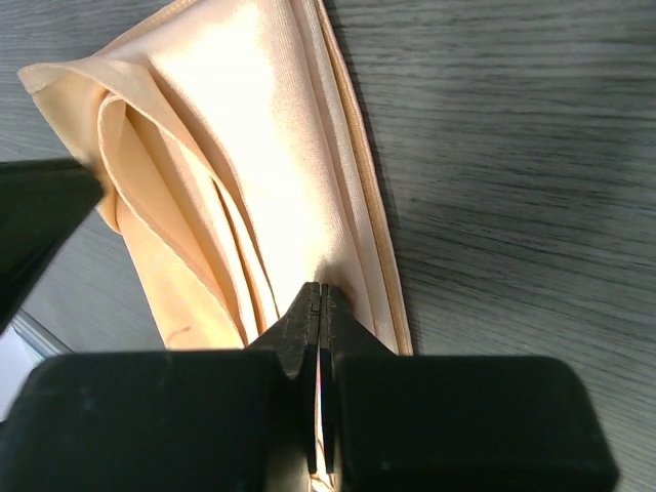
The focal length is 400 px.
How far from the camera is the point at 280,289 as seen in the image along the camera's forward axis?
0.164 metres

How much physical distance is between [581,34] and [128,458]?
0.097 metres

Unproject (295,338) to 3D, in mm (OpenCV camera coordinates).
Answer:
(-8, 21, 91)

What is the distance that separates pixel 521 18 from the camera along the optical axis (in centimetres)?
8.1

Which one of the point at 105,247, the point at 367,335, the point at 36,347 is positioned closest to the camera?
the point at 367,335

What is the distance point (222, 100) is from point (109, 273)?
21.4 cm

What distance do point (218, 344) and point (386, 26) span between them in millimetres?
171

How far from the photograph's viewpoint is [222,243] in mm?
169

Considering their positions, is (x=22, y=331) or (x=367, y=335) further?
(x=22, y=331)

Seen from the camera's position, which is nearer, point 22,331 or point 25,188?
point 25,188

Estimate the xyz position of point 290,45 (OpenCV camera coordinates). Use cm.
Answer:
(-1.1, -5.4, 10.8)

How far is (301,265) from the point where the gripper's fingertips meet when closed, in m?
0.013

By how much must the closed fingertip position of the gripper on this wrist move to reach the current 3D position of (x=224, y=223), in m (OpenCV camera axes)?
(-0.039, -0.027, 0.011)

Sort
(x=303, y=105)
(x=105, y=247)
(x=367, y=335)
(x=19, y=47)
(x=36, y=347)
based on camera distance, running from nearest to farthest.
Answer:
1. (x=367, y=335)
2. (x=303, y=105)
3. (x=19, y=47)
4. (x=105, y=247)
5. (x=36, y=347)

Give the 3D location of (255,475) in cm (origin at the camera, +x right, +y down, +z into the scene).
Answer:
(-0.6, 2.0, 3.4)

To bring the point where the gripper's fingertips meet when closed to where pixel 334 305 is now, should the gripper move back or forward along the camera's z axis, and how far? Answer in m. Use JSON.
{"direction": "back", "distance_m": 0.032}

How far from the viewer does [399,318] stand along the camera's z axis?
135 millimetres

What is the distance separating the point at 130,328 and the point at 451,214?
0.294 m

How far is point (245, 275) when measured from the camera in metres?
0.171

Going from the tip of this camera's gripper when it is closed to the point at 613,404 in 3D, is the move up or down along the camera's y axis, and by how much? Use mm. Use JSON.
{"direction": "down", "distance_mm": 25}

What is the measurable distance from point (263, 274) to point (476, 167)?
0.097 meters

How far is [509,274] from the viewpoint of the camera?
107mm

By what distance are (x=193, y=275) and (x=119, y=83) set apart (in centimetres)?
8.2

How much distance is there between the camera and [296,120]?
0.118m

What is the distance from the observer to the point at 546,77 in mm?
83

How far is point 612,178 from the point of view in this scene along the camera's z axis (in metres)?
0.084
